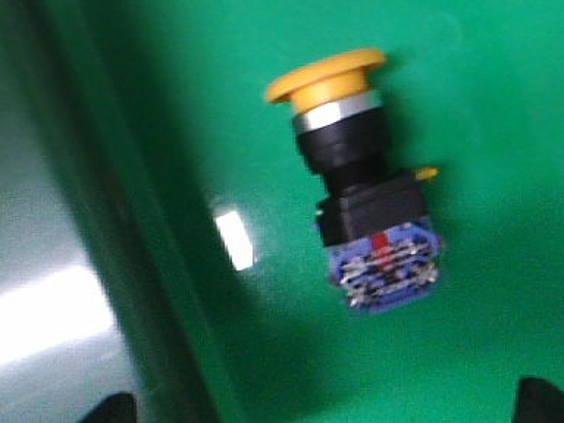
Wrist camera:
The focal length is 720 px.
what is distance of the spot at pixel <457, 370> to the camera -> 24.2 centimetres.
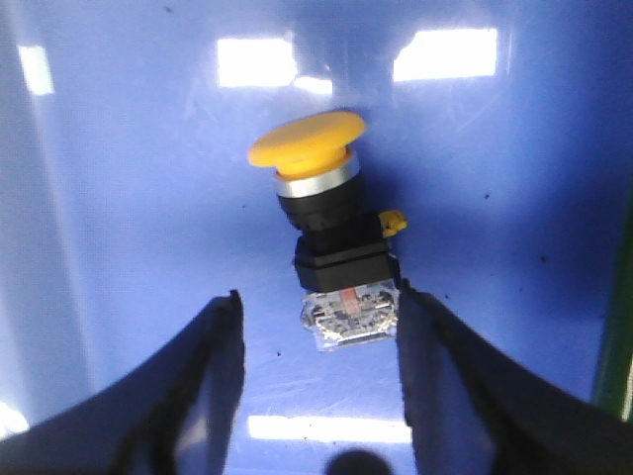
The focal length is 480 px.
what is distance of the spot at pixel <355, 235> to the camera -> 15.2 centimetres.
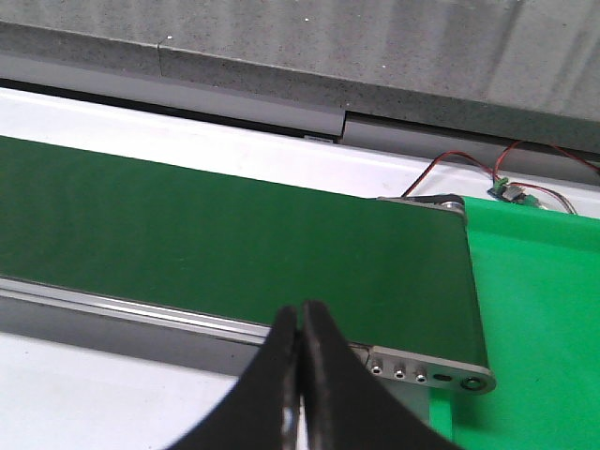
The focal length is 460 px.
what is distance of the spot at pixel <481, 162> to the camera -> 57.1 centimetres.
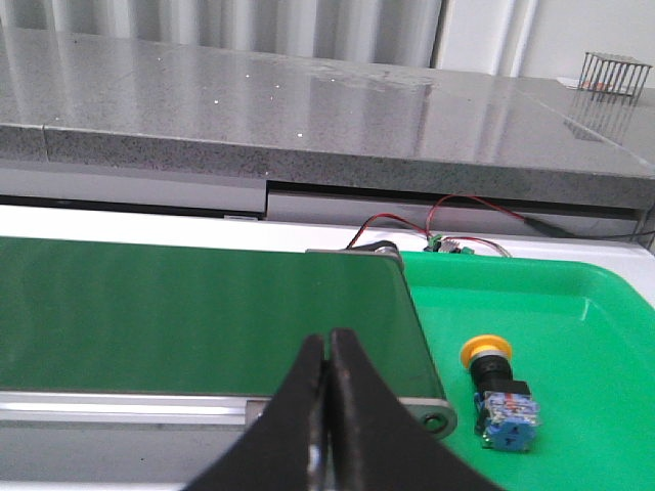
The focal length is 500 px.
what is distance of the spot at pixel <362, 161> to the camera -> 54.1 centimetres.
